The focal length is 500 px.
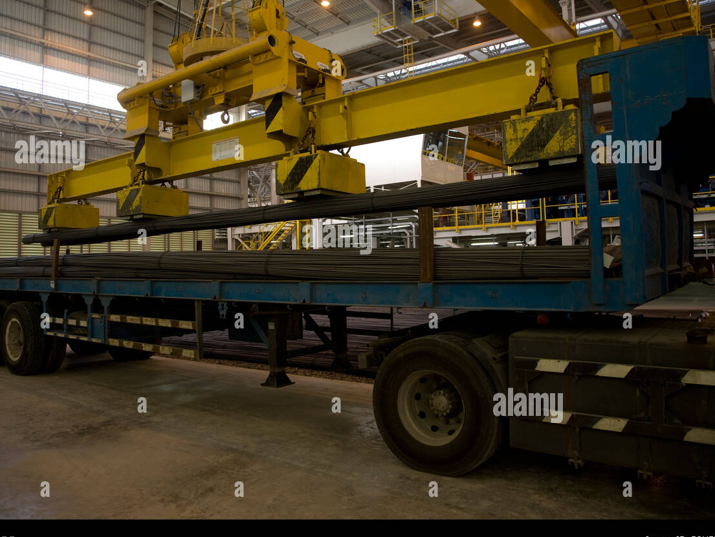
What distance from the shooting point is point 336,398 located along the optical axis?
5.71 m

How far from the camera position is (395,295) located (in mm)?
3932

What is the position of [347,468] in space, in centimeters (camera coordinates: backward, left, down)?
(-386, 8, 156)

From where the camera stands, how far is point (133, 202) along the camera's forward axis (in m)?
6.91

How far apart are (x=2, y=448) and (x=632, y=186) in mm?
5473

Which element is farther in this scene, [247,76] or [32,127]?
[32,127]

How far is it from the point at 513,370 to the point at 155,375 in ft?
19.5

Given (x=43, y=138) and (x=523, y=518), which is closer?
(x=523, y=518)

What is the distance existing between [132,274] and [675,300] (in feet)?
18.9

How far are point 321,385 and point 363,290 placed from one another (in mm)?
3074

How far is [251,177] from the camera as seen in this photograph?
3127 cm

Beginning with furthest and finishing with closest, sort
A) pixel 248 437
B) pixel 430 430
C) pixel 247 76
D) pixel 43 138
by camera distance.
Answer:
pixel 43 138 → pixel 247 76 → pixel 248 437 → pixel 430 430

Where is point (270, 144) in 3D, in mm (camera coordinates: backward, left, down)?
(-5974, 1055, -1507)

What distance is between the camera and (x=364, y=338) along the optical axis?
32.7 ft

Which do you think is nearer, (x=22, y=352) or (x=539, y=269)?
(x=539, y=269)

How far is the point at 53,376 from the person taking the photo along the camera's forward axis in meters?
7.47

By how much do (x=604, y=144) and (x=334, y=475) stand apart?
297 cm

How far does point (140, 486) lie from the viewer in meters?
3.52

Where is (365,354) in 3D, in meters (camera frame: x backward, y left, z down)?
(-4.13, -0.06, 0.71)

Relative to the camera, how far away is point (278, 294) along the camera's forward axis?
15.0 feet

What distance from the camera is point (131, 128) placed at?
6.87 meters

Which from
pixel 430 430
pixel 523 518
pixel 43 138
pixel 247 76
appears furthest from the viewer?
pixel 43 138
